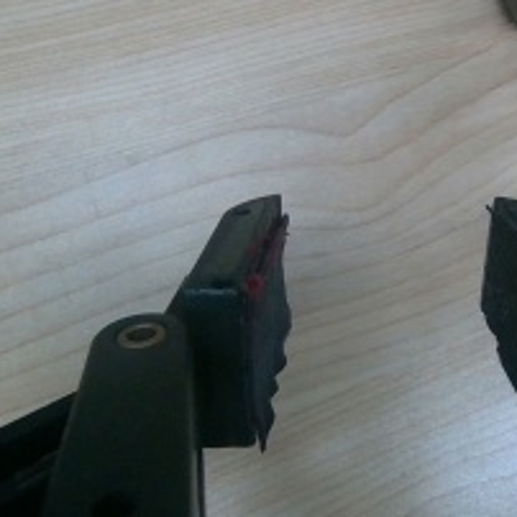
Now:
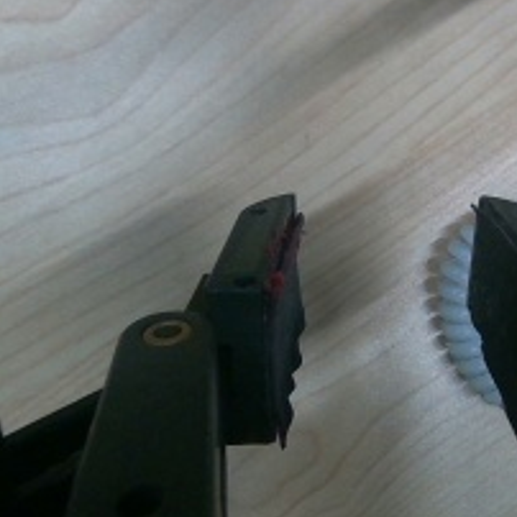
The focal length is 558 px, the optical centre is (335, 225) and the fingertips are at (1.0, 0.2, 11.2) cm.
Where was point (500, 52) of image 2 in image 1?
out of view
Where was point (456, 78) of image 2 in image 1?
out of view
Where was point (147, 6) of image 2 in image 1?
[412, 138]
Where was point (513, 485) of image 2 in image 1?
out of view
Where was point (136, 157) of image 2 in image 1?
[386, 249]
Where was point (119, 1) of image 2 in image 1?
[392, 130]
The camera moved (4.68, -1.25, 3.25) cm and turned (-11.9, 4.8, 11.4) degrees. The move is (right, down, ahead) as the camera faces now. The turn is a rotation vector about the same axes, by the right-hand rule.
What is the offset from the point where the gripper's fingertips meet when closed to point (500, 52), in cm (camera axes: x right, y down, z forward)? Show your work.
Match in image 1: out of view, so can't triangulate
Depth ≈ 14.5 cm
Right of the camera = (x - centre x) * depth / focal length = (500 - 335) * 14.5 / 558 = 4.3 cm
Down from the camera = (y - centre y) * depth / focal length = (52 - 225) * 14.5 / 558 = -4.5 cm
Offset = (right, down, depth) - fingertips = (4.3, -4.5, 14.5) - (1.0, 0.2, 11.2) = (3.3, -4.7, 3.3) cm
Is that point where the fingertips would close? no
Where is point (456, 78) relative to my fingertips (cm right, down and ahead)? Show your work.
Match in image 1: out of view, so can't triangulate
Depth ≈ 14.3 cm
Right of the camera = (x - centre x) * depth / focal length = (456 - 335) * 14.3 / 558 = 3.1 cm
Down from the camera = (y - centre y) * depth / focal length = (78 - 225) * 14.3 / 558 = -3.8 cm
Offset = (right, down, depth) - fingertips = (3.1, -3.8, 14.3) - (1.0, 0.2, 11.2) = (2.1, -4.0, 3.1) cm
Is that point where the fingertips would close? no
